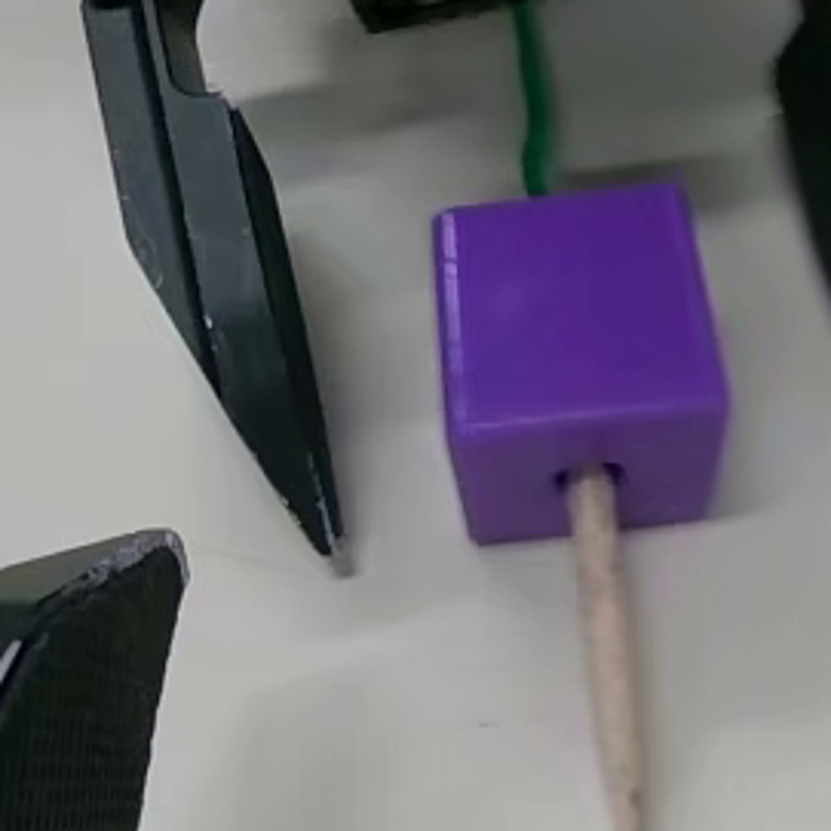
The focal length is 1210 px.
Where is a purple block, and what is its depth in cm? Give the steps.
Position in the image: (578, 360)
Endpoints: (441, 379), (716, 346)
Apparent size = √((716 - 441)² + (379 - 346)²) = 277 px
Real size ≈ 2.8 cm
Distance from the camera = focal length × real size / apparent size = 1210 × 2.8 / 277 = 12.2 cm
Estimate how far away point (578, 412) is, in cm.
12.1
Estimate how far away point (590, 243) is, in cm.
12.9
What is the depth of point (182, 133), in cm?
13.2
